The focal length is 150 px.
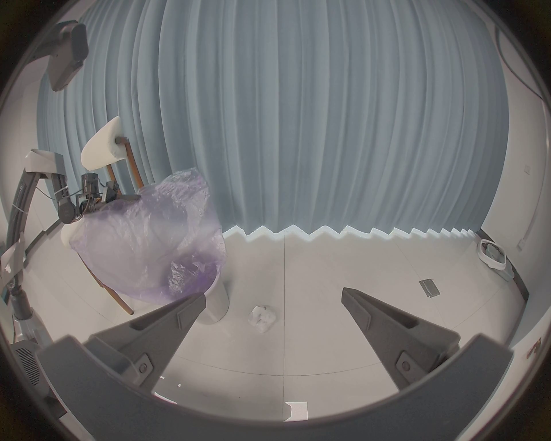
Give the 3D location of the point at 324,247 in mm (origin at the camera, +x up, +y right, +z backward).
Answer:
(-145, 278, -809)

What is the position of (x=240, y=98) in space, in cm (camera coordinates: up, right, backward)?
(52.7, -14.9, -52.0)

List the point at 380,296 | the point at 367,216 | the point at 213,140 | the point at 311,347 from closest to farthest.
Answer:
the point at 311,347 < the point at 380,296 < the point at 213,140 < the point at 367,216

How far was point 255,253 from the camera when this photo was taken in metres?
0.794

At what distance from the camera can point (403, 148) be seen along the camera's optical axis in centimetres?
56.8

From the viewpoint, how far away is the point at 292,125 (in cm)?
60.5

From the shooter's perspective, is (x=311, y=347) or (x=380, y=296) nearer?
(x=311, y=347)

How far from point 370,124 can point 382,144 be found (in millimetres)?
123

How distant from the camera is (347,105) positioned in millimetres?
526

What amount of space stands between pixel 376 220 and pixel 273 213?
668mm

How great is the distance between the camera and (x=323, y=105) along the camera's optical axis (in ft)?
1.666

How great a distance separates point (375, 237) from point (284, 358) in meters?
0.852

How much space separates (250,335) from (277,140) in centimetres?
79.7

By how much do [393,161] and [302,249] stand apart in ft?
2.252

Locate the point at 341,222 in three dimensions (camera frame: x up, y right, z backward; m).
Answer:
(-0.003, 0.412, -0.883)

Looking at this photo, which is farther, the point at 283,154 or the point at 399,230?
the point at 399,230

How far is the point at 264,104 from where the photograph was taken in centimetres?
55.6

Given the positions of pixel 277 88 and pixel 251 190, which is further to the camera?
pixel 251 190

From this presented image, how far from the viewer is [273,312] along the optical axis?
0.515 meters

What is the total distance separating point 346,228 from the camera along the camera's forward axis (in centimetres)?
93.5

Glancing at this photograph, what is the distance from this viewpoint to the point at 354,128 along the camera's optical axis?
572 mm

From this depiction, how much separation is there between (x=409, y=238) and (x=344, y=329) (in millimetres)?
828

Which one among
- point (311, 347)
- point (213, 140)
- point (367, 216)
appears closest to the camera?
point (311, 347)
